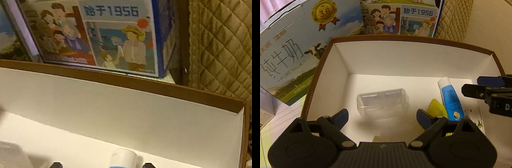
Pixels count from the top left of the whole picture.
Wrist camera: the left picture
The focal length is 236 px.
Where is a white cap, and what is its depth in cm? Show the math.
Position in the image: (123, 158)
Endpoints: (111, 156), (136, 161)
Size in pixels = √((136 − 111)² + (161 − 156)²) = 25 px
True size ≈ 2.8 cm
Distance from the camera = focal length × true size ÷ size in pixels = 236 × 2.8 ÷ 25 = 26.4 cm
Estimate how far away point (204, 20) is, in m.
0.366
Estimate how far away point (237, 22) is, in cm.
36.1
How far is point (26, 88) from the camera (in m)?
0.267
